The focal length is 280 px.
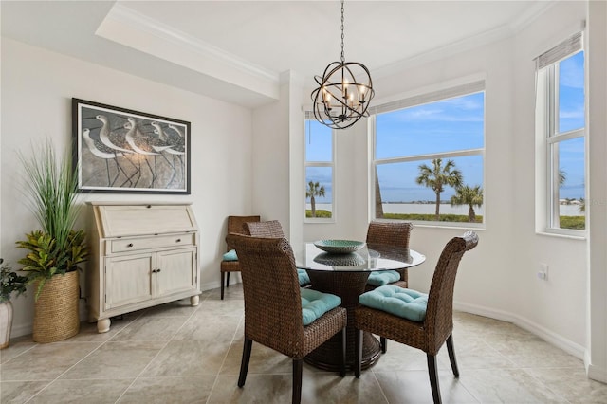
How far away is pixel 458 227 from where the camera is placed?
3029 millimetres

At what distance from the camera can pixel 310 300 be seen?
1.75 m

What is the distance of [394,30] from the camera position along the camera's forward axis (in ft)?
8.95

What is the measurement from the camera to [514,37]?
2646 millimetres

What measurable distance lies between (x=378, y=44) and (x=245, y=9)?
1412 millimetres

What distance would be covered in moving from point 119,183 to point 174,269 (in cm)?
106

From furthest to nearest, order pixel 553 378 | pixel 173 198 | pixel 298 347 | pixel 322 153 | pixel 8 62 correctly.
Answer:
pixel 322 153
pixel 173 198
pixel 8 62
pixel 553 378
pixel 298 347

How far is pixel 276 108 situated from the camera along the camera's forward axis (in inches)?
151

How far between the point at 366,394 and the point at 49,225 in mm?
2699

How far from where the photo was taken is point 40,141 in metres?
2.48

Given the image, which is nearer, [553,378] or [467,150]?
[553,378]

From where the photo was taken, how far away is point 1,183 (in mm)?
2301

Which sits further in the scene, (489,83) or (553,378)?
(489,83)

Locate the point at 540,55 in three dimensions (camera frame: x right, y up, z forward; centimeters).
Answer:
(197, 122, 235)

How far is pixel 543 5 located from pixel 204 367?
3.79 metres

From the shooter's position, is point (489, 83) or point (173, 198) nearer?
point (489, 83)

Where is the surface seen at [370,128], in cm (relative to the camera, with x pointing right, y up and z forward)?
(88, 97, 373)

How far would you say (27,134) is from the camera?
242 cm

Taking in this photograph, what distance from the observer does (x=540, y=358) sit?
6.63ft

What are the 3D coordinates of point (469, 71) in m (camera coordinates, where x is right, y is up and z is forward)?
(1.72, 1.35, 2.93)

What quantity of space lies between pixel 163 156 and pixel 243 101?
131 cm

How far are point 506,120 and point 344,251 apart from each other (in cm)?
209

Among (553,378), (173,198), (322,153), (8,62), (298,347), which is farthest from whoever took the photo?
(322,153)
